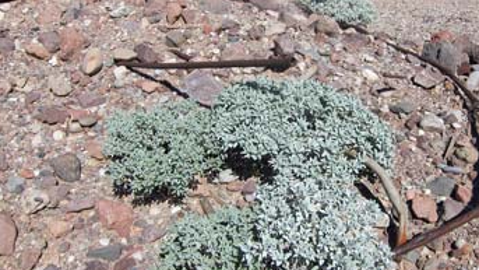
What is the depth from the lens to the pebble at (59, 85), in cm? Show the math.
Edges: (47, 85), (71, 85)
True size across the view ~ 15.8 cm
Size in pixels = 71 - 47 = 24 px
Focal length ~ 530 px
Distance = focal length * true size / size in pixels = 530 * 15.8 / 24 = 348.9 cm
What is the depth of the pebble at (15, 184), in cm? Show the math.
Edges: (5, 184), (25, 184)
True size across the view ~ 10.7 cm
Size in pixels = 25 - 5 = 20 px
Distance = focal length * true size / size in pixels = 530 * 10.7 / 20 = 283.6 cm
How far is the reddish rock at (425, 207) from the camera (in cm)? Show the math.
Edges: (410, 207), (437, 207)
True size across the view ~ 15.5 cm
Size in pixels = 437 - 410 = 27 px
Distance = focal length * true size / size in pixels = 530 * 15.5 / 27 = 304.3 cm
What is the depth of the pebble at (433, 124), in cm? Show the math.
Edges: (419, 123), (445, 126)
True size across the view ~ 18.2 cm
Size in pixels = sqrt((445 - 419)**2 + (126 - 123)**2) = 26 px
Distance = focal length * true size / size in pixels = 530 * 18.2 / 26 = 371.0 cm
